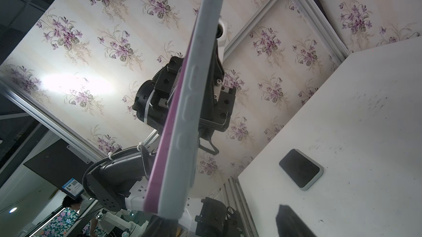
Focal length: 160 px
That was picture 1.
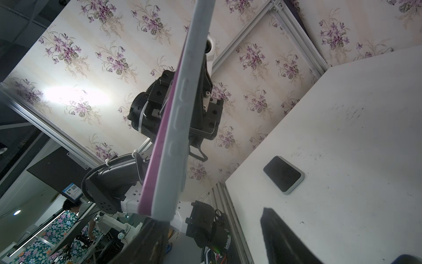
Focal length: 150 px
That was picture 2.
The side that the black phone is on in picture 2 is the right.
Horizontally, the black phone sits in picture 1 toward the right.
